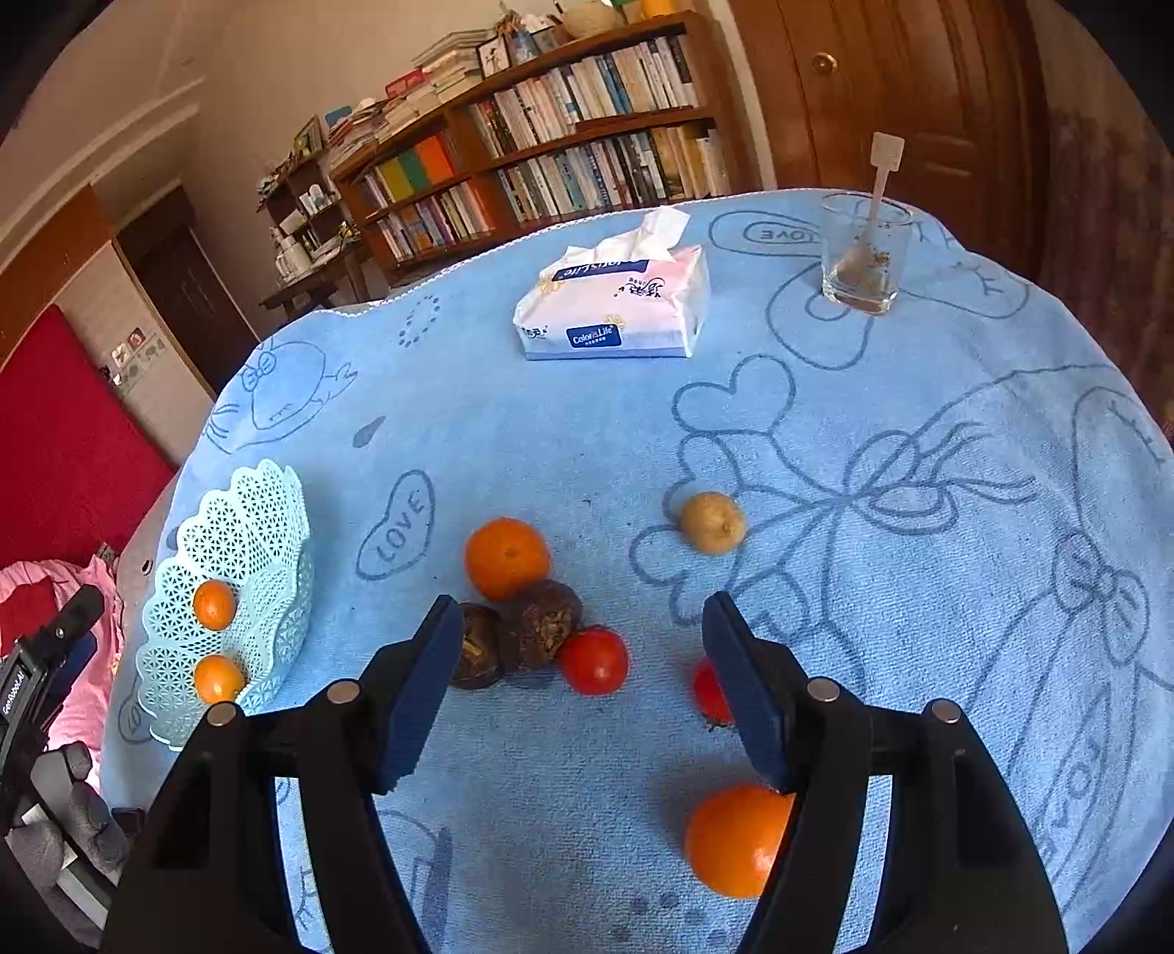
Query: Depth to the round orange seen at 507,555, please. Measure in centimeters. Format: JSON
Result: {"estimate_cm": 19.5}
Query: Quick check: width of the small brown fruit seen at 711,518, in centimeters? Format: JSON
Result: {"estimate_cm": 2.5}
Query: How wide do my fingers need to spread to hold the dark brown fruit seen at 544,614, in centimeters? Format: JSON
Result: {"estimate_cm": 2.6}
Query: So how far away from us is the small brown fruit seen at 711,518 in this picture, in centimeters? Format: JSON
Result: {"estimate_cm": 18.2}
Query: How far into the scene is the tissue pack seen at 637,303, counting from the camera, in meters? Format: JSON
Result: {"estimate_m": 0.266}
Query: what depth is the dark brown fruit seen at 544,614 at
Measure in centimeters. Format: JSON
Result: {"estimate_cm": 16.8}
